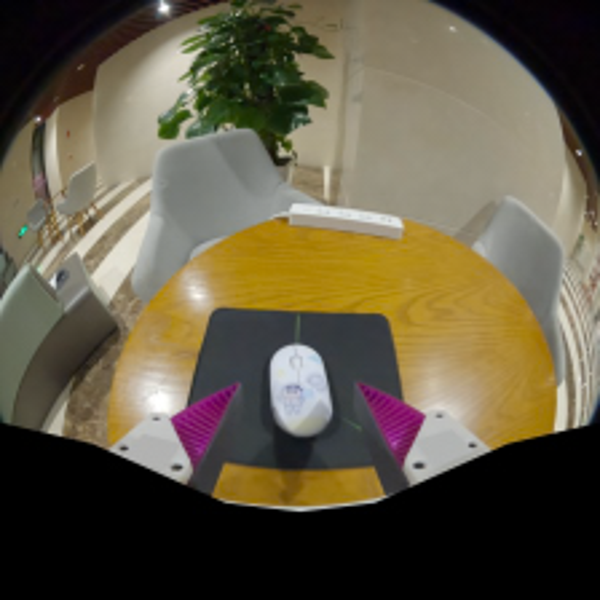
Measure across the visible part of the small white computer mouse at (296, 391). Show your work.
Real size ≈ 5.6 cm
Edge pixels: (271, 391), (328, 391)
Apparent size = 328 − 271 = 57 px
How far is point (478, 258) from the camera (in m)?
0.44
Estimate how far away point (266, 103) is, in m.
0.98
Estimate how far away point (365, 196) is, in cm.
85.3
